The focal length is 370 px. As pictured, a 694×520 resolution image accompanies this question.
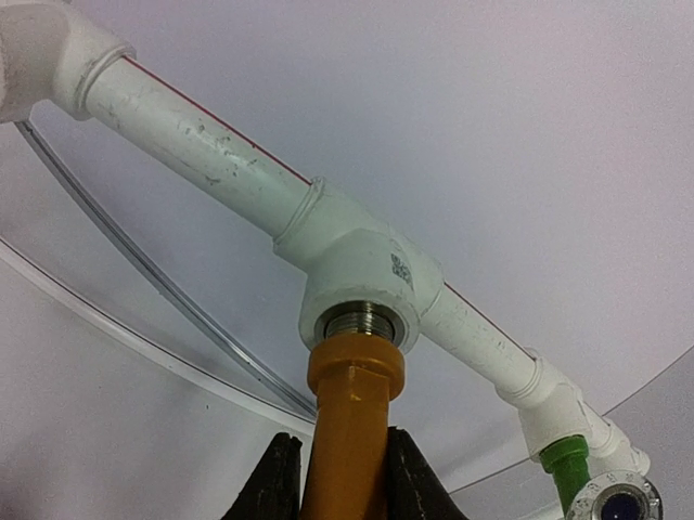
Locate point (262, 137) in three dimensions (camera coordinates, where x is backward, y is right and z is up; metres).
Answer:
(-0.459, -0.098, 0.160)

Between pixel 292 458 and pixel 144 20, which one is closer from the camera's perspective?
pixel 292 458

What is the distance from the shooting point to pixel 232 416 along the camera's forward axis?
0.475 metres

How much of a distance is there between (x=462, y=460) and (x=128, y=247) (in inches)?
27.72

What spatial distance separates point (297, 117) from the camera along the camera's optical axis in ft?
1.439

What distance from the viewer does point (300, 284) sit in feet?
1.732

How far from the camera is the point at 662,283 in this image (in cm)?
39.3

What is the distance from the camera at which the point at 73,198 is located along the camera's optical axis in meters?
0.518

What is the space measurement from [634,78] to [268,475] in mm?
515

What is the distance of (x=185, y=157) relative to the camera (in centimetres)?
10.9

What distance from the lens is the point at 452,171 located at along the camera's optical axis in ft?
1.381

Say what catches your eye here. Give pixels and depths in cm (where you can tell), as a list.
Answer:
- yellow faucet [352, 424]: 8.0 cm
- white tee fitting [364, 265]: 10.8 cm
- green faucet [566, 456]

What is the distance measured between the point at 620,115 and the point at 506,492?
0.618 m

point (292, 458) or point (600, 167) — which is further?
point (600, 167)

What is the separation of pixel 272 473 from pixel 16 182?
0.655 m

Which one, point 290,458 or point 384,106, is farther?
point 384,106

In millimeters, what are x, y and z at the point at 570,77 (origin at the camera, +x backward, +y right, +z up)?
(-339, 268, 212)

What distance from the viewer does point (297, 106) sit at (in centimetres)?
43.3
